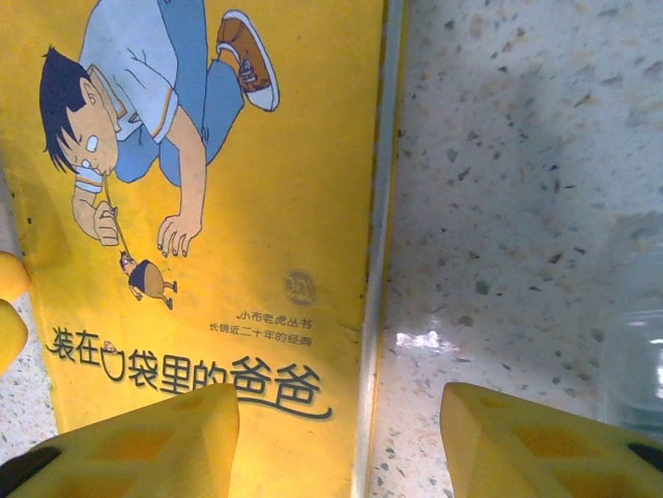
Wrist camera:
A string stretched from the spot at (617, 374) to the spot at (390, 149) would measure 3.0 in.
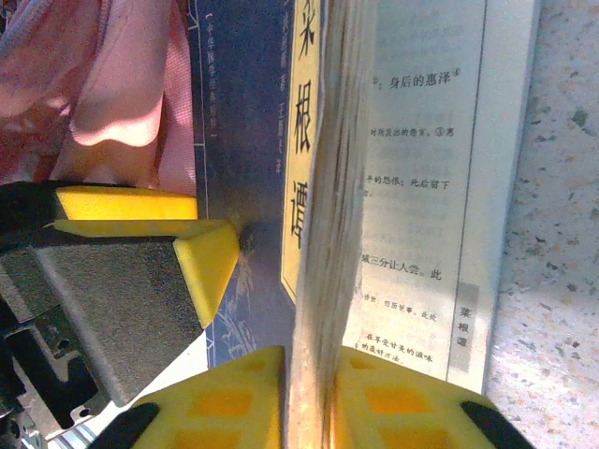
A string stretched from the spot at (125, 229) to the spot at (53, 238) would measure 0.8 in.
